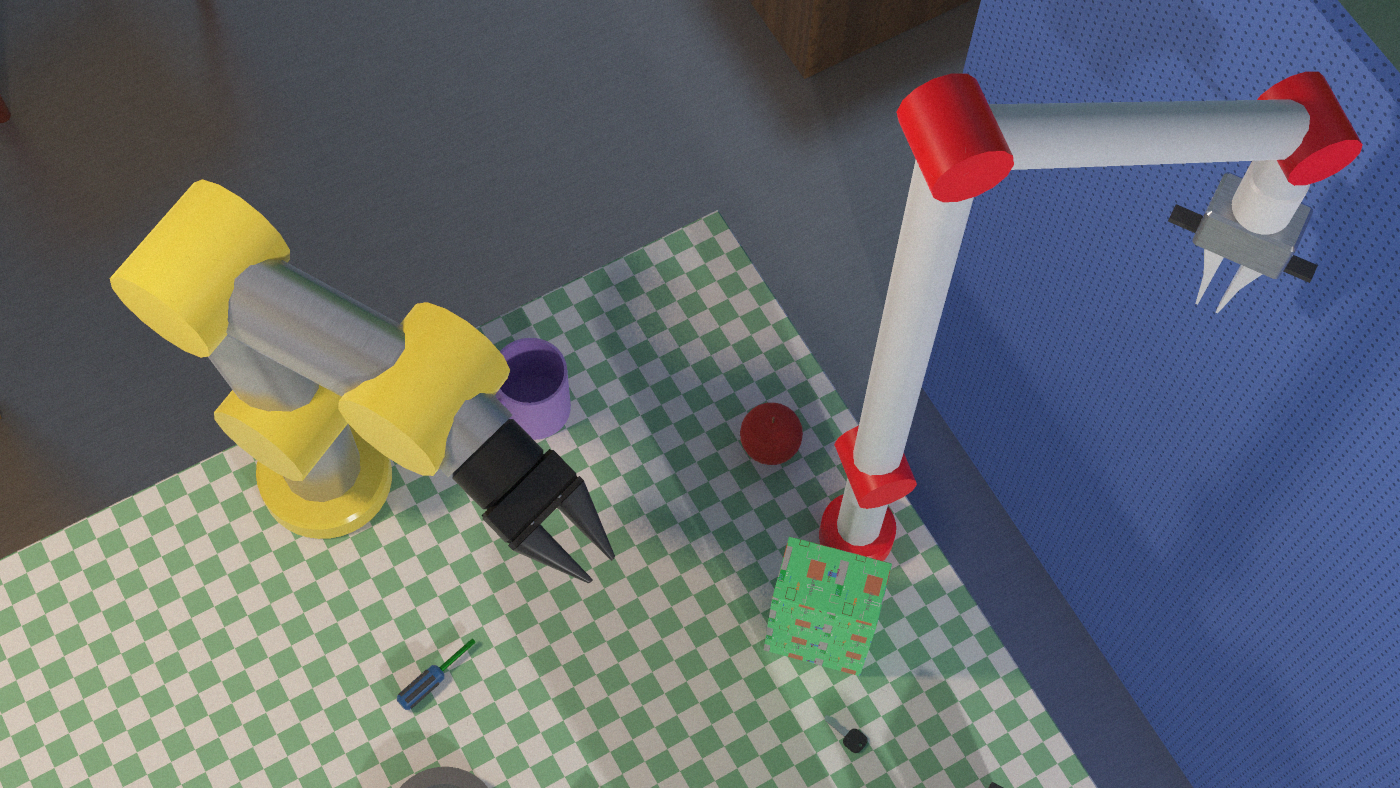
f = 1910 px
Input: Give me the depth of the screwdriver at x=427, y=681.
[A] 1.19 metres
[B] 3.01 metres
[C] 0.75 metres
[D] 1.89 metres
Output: [D] 1.89 metres
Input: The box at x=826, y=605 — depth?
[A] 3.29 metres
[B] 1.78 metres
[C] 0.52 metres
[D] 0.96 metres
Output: [B] 1.78 metres
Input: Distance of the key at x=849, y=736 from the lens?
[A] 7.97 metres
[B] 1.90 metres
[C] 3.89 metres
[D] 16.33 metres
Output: [B] 1.90 metres
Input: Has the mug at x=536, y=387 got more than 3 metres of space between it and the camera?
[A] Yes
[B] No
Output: [B] No
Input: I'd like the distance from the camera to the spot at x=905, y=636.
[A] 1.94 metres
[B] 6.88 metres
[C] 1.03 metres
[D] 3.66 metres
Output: [A] 1.94 metres
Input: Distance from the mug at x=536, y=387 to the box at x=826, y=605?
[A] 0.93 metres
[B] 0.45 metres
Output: [B] 0.45 metres
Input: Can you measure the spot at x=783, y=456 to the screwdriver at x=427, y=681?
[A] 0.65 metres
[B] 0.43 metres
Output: [B] 0.43 metres
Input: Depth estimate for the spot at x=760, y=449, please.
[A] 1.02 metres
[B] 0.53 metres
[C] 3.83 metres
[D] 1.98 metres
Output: [D] 1.98 metres
